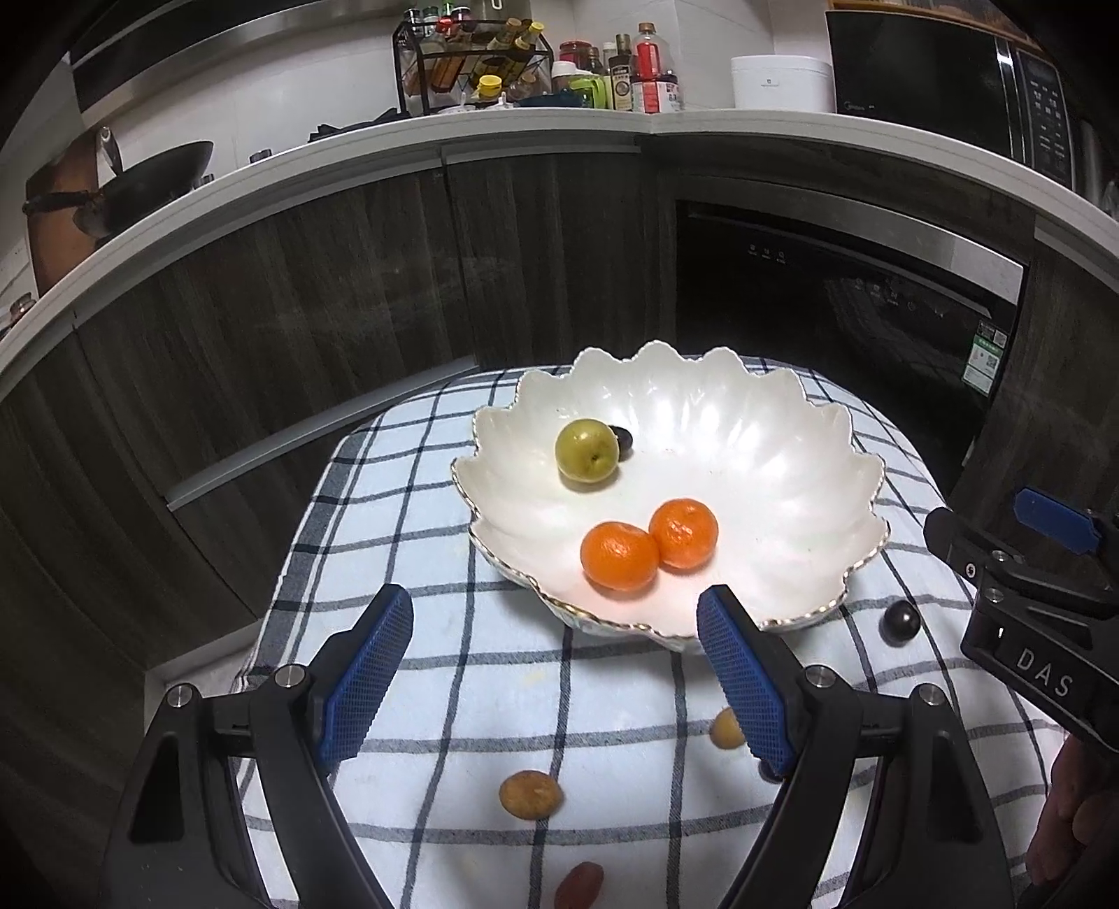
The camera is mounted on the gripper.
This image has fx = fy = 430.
If the gripper fingers can only open to 0.09 m, is the green fruit at column 585, row 443 too wide to fit between them? Return JSON. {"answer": false}
To reach the checked cloth at column 495, row 689 in this image, which way should the green fruit at column 585, row 443 go vertically? Return JSON. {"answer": "down"}
